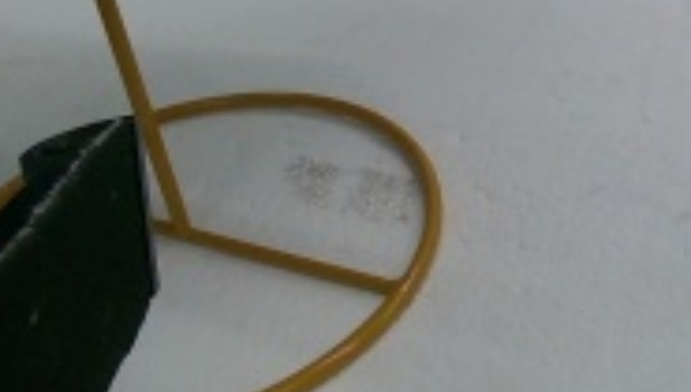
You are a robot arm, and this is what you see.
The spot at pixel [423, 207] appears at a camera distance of 9.7 in.
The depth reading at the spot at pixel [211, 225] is 10.1 in.
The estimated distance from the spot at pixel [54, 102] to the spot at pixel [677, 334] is 10.6 in.
